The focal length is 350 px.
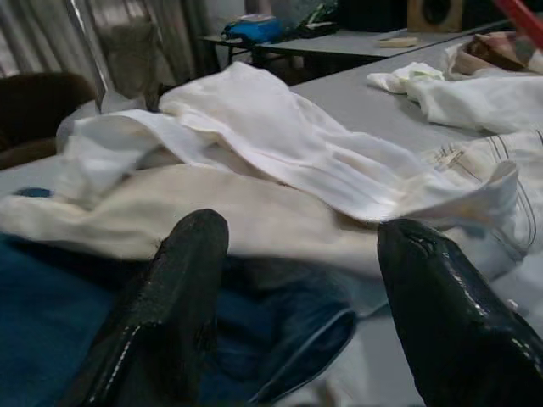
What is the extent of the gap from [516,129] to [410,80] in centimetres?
21.4

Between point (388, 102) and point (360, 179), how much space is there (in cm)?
48.0

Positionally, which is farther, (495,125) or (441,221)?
(495,125)

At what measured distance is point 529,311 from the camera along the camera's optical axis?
237 millimetres

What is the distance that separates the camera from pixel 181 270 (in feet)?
0.219

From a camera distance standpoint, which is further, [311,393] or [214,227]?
[311,393]

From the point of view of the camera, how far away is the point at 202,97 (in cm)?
31.6

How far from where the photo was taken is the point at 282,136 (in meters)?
0.270

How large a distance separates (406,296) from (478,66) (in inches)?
23.56

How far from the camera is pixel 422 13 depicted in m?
1.154

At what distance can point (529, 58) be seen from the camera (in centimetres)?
51.2

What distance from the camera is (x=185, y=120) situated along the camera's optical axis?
0.868 feet

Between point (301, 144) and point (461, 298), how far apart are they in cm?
21.3

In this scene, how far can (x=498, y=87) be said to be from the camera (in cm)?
48.9

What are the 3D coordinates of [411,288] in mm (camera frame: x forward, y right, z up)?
(79, 32, -19)

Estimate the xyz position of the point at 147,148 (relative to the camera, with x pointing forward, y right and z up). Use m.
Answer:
(0.244, -0.089, 0.040)

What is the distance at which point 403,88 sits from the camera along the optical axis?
0.652 meters

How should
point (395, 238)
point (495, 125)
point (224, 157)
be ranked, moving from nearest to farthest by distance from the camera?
point (395, 238), point (224, 157), point (495, 125)

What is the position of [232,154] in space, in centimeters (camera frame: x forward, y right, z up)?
(25.1, -3.0, 3.6)

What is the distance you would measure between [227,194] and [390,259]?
15.1 cm

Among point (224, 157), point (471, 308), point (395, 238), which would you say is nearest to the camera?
point (471, 308)

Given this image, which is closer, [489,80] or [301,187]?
[301,187]

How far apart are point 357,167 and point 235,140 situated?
0.304 feet
